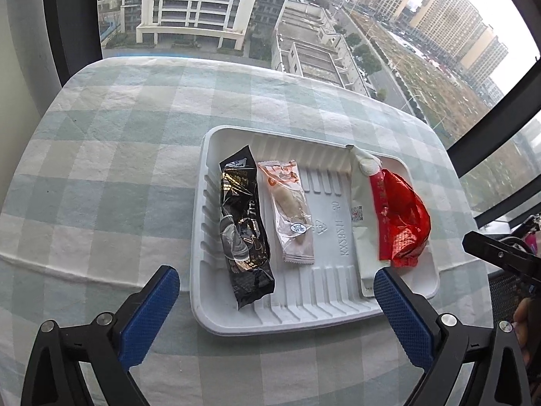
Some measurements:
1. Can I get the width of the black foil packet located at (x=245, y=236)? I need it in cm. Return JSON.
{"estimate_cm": 3.7}
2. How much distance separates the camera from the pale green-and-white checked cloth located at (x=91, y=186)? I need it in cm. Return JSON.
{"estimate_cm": 19.4}
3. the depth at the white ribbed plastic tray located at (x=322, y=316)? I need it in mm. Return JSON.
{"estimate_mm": 184}
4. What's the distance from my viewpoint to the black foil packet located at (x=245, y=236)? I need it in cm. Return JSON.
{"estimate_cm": 19.0}
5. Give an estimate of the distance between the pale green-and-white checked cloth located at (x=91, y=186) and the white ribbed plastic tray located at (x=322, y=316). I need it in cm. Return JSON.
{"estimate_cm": 25.8}
